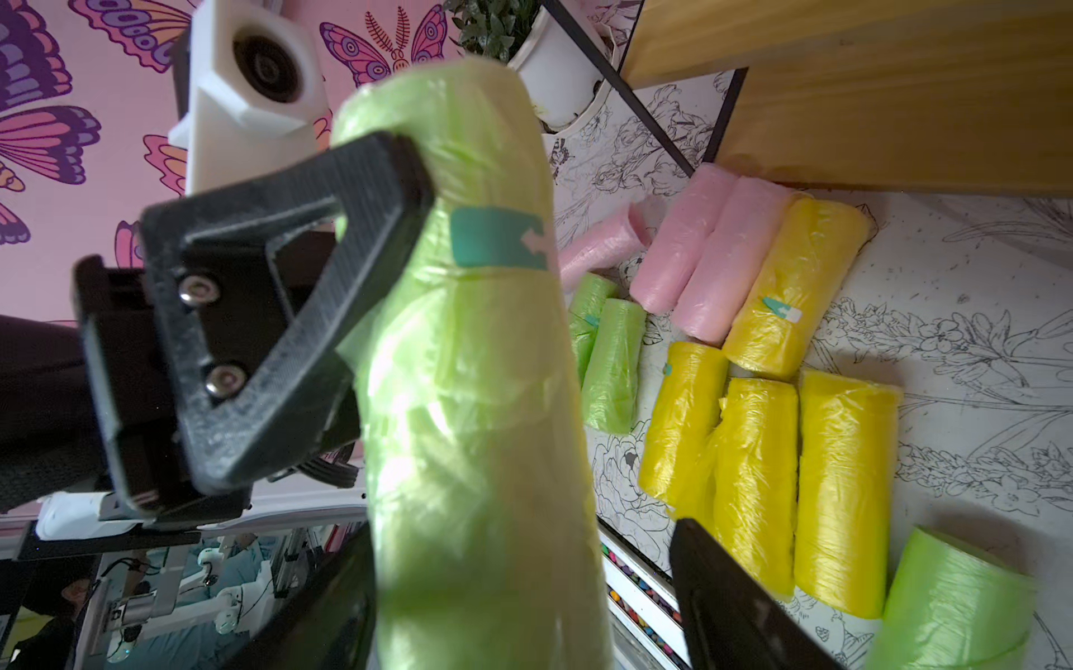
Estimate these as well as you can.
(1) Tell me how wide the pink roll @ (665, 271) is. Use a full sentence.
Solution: The pink roll @ (665, 271) is roughly 4.6 centimeters across.
